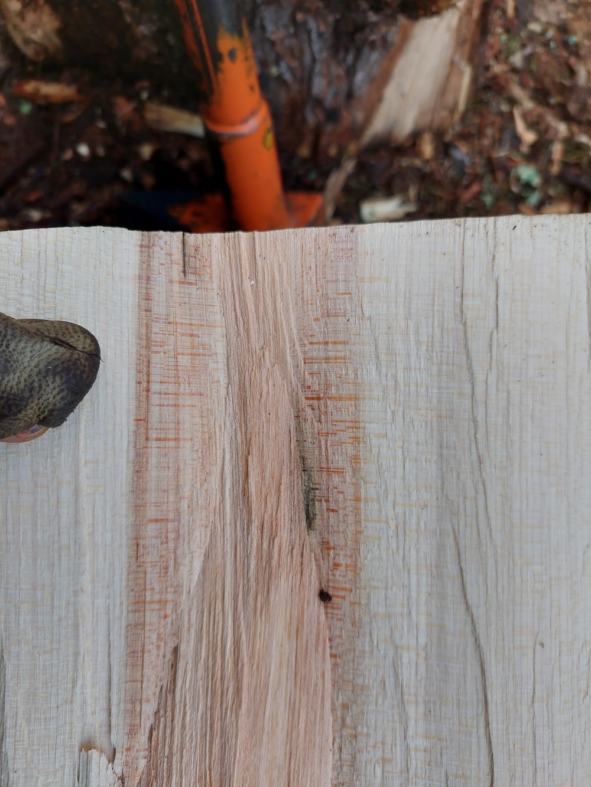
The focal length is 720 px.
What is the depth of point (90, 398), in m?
0.344
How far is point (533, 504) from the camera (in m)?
0.328
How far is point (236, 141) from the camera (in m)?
0.455
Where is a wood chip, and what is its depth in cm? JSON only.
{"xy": [46, 91], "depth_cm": 52.1}
